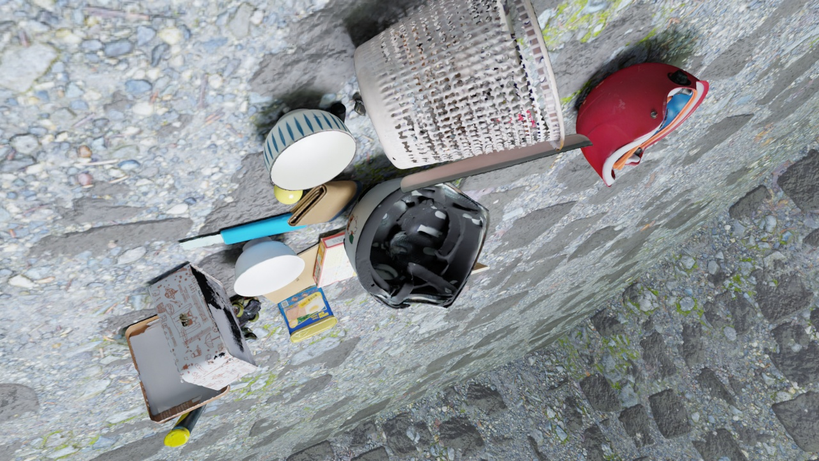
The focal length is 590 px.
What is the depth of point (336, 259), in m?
1.091
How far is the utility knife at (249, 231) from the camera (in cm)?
90.5
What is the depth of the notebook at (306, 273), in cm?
112.7
